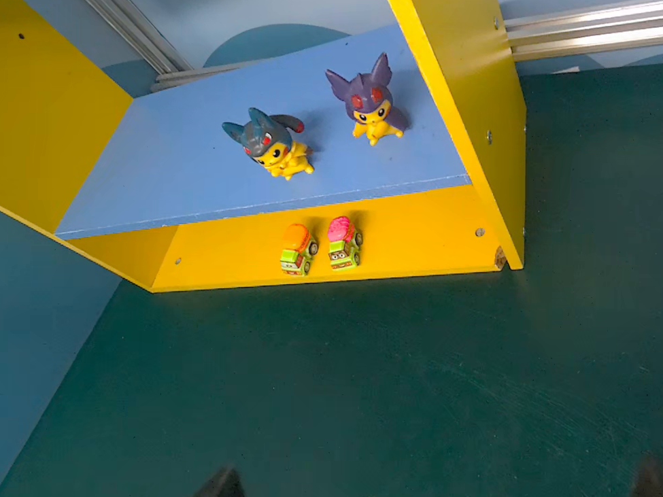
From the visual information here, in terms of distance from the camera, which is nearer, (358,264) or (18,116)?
(358,264)

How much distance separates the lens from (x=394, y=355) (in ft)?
1.47

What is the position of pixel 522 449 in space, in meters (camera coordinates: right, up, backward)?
(0.153, -0.149, -0.344)

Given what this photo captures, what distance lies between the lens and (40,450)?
25.67 inches

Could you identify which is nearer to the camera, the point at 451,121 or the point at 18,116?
the point at 451,121

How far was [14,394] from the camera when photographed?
26.61 inches

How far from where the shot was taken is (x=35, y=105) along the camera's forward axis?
1.898 ft

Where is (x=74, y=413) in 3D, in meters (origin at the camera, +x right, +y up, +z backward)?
(-0.308, -0.191, -0.653)

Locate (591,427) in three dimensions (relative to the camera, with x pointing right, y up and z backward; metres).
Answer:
(0.201, -0.129, -0.323)

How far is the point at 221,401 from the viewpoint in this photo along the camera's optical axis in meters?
0.54

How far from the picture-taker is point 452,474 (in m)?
0.36

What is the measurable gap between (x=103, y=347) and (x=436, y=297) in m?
0.47

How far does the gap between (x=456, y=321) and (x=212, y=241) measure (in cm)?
37.6

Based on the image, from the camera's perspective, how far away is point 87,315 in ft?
2.40

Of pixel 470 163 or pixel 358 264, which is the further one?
pixel 358 264

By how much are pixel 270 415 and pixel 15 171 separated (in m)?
0.36

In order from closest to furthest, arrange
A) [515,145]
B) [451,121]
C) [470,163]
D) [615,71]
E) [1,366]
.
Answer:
1. [451,121]
2. [470,163]
3. [515,145]
4. [615,71]
5. [1,366]

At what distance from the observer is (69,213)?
0.60 metres

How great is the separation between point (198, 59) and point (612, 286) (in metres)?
0.69

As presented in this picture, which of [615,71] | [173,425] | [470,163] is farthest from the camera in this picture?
[173,425]

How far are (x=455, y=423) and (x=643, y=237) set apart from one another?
228 millimetres

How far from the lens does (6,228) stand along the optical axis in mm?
657

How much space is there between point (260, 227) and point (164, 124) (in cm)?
16.0
